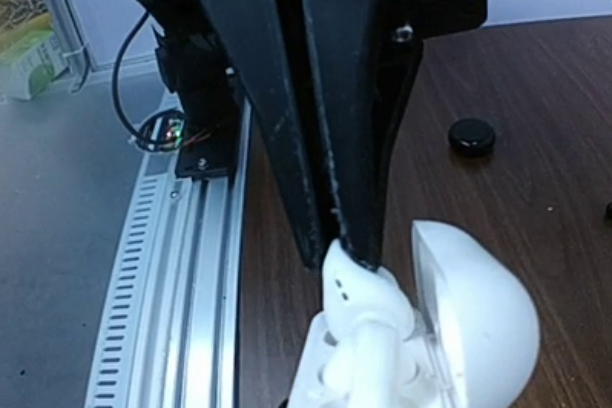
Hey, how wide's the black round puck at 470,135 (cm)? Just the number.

4.8

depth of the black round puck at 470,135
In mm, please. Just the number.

531

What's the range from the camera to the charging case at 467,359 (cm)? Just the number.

7.6

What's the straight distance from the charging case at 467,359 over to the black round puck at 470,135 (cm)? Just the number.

46.7

